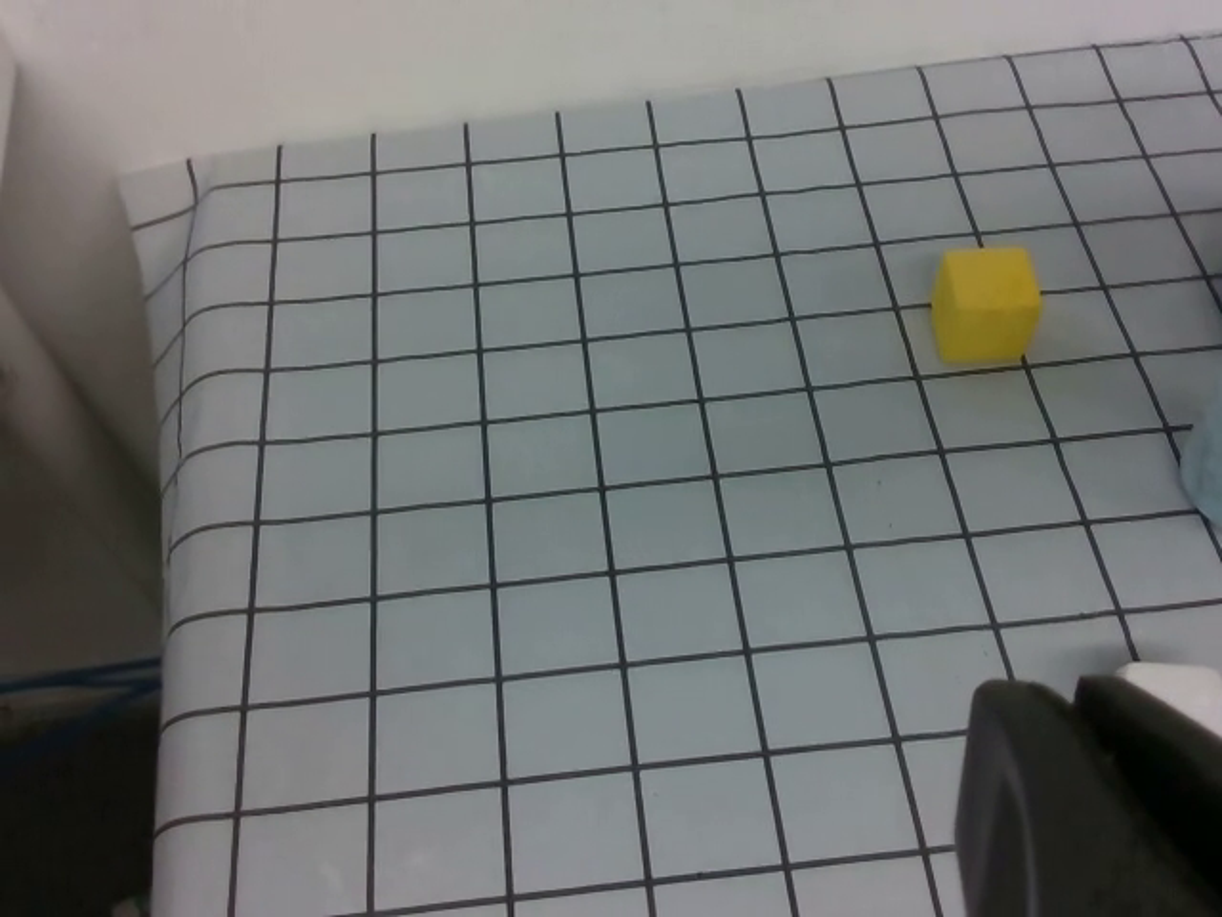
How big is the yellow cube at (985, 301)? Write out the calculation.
True size ≈ 5.5 cm
Edges: (983, 250), (988, 364)
Size in the image = sqrt((988 - 983)^2 + (364 - 250)^2) = 114 px
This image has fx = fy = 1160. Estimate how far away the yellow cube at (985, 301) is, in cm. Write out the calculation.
Distance = focal length * true size / size in the image = 1160 * 5.5 / 114 = 56.0 cm
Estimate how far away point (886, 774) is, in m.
0.453
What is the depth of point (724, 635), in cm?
49.0
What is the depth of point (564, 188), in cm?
65.0
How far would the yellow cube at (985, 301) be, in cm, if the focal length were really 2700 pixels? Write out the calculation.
Distance = focal length * true size / size in the image = 2700 * 5.5 / 114 = 130.3 cm
